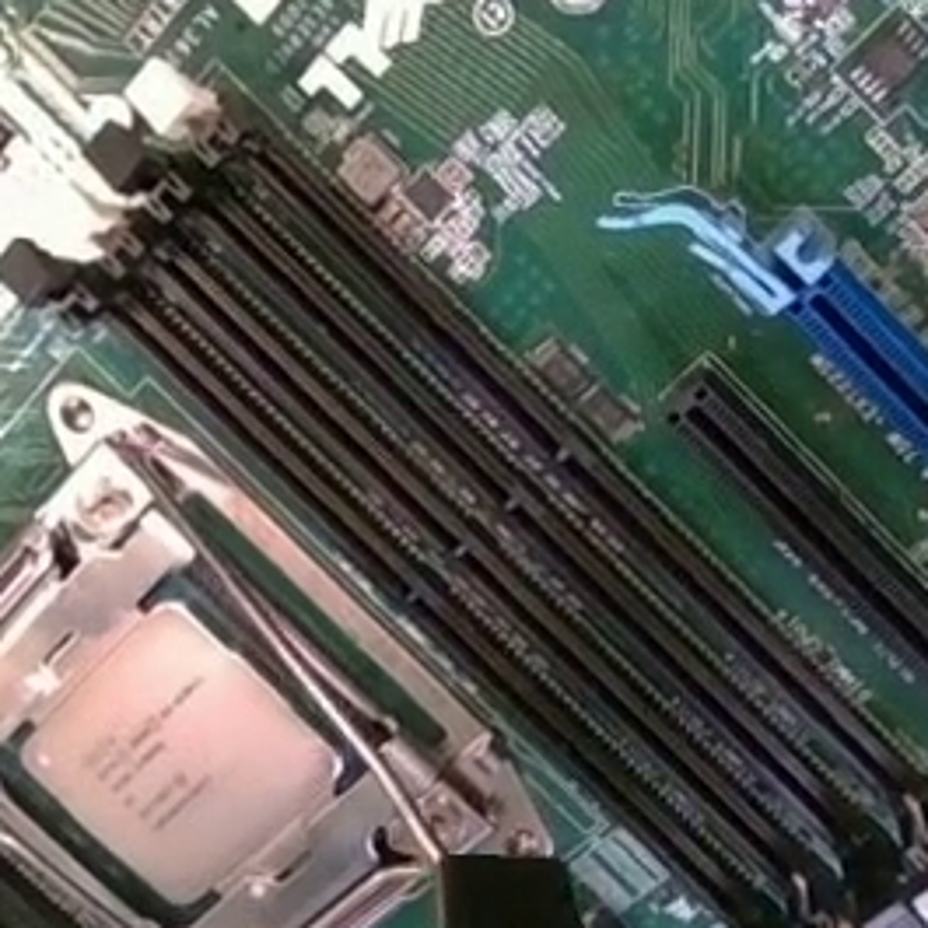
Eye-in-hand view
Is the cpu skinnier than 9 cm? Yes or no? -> yes
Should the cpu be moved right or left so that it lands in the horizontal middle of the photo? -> right
